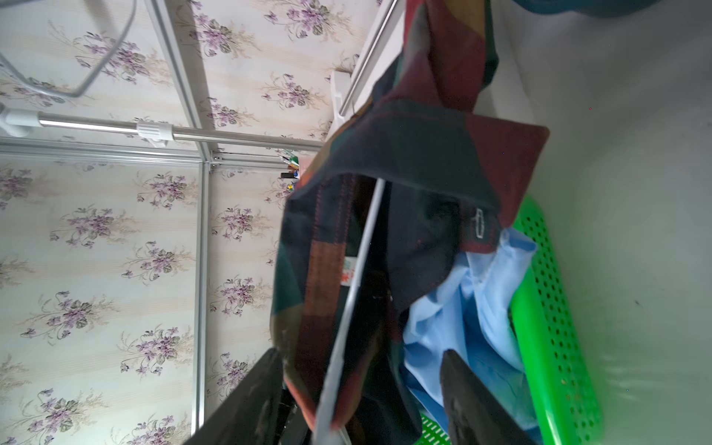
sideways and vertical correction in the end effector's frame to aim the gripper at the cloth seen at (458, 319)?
right by 70 mm, down by 50 mm
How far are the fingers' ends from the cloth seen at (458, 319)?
109 mm
